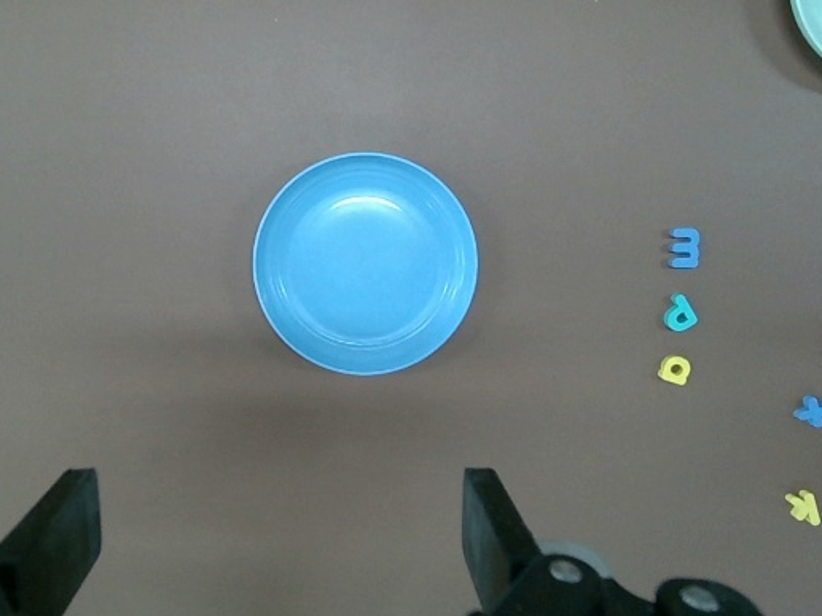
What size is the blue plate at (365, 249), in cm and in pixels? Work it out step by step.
Real size ≈ 19.6 cm
Opposite edges: (254, 264), (477, 264)
Size in pixels = 477 − 254 = 223 px
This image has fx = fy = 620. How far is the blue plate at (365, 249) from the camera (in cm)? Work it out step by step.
Distance = focal length × real size / size in pixels = 620 × 19.6 / 223 = 54.5 cm
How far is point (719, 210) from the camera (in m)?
0.56
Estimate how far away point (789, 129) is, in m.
0.56
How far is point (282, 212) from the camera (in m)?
0.55
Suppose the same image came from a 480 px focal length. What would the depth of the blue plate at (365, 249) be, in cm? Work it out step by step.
Distance = focal length × real size / size in pixels = 480 × 19.6 / 223 = 42.2 cm
